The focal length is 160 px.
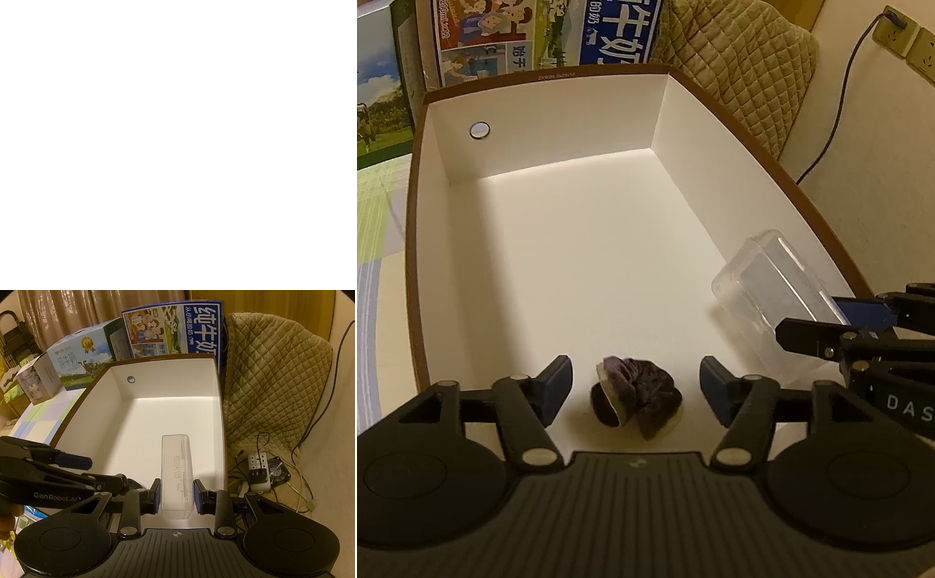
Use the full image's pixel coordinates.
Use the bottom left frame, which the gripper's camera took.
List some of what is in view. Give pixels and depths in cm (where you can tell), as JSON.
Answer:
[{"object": "box", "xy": [142, 360], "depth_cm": 33.1}, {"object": "clear case", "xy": [176, 478]}]

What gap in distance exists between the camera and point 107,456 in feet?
1.044

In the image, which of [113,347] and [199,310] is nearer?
[199,310]

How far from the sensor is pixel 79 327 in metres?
1.073

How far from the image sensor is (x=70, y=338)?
362mm

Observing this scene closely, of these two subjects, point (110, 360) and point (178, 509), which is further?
point (110, 360)

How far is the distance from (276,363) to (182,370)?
0.318 meters

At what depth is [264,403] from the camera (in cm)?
52.5

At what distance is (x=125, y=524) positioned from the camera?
0.061m

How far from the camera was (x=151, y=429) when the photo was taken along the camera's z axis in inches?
13.83

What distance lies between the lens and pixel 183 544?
0.168 feet

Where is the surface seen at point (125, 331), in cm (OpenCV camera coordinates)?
(-17.3, -38.0, 44.9)

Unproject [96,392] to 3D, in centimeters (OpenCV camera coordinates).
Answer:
(-16.8, -10.6, 31.0)

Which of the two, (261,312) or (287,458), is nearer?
(261,312)

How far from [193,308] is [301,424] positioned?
575mm

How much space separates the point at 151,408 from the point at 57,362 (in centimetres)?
42.3

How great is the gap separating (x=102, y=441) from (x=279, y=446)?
685mm

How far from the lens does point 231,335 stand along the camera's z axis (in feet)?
1.198
